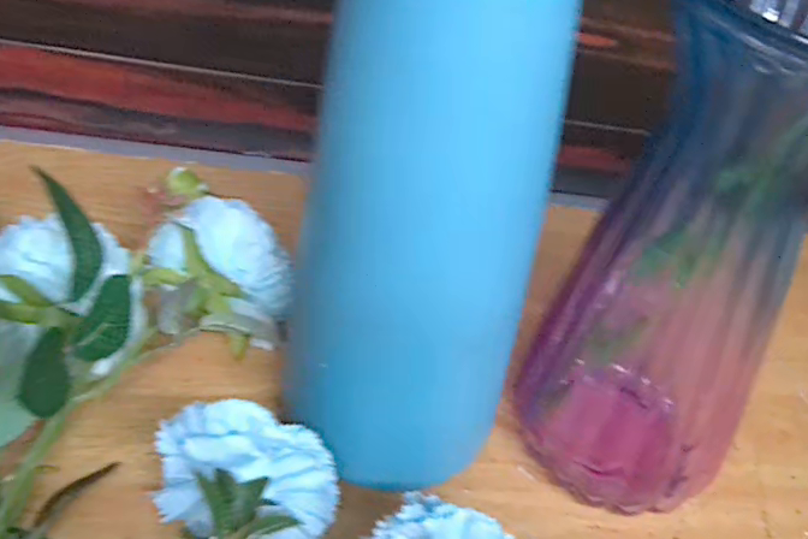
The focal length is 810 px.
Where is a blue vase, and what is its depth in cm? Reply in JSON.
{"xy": [453, 45], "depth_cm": 23.1}
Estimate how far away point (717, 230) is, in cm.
28.5
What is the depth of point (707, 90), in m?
0.263
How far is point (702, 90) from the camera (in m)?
0.265
